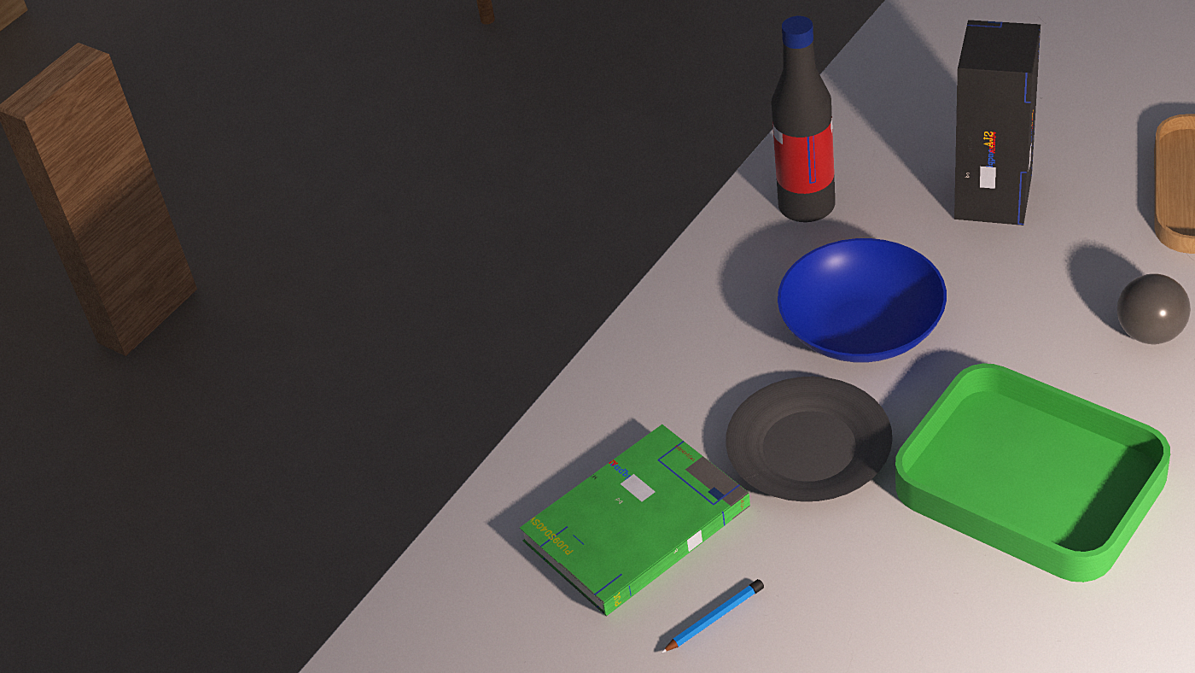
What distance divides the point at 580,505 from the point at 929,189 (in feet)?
1.797

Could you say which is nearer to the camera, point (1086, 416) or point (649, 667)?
point (649, 667)

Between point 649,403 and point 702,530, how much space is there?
0.179 metres

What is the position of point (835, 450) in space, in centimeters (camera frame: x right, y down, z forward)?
(22.0, 10.5, 175.1)

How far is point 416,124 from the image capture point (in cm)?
349.7

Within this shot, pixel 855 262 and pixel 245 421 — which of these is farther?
pixel 245 421

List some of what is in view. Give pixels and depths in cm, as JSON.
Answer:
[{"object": "pencil", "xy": [714, 615], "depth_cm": 163.2}, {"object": "ball", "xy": [1153, 308], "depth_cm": 175.6}]

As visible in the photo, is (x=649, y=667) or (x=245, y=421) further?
(x=245, y=421)

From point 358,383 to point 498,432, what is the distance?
0.267 m

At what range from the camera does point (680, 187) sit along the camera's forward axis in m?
3.287

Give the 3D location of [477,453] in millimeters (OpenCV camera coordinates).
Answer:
(-184, 179, 2913)

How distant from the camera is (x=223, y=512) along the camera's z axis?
288.9 cm

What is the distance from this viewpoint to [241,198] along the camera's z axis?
3.408m

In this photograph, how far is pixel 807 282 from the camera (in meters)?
1.884

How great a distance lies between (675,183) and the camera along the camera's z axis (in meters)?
3.297

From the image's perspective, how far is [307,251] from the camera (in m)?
3.286

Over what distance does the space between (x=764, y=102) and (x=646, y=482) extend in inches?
70.74

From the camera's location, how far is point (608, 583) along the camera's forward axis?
1656 mm
